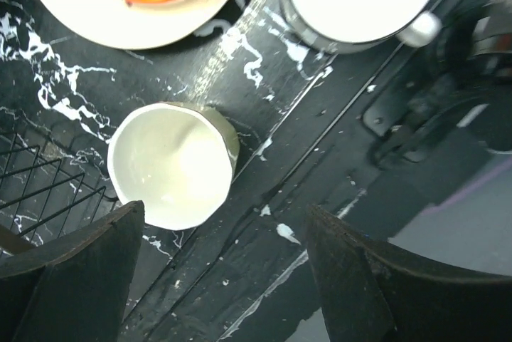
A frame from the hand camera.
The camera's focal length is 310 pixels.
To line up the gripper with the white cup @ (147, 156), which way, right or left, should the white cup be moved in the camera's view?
Right.
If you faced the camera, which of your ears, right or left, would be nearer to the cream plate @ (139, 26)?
Right.
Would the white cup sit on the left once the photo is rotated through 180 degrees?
No.
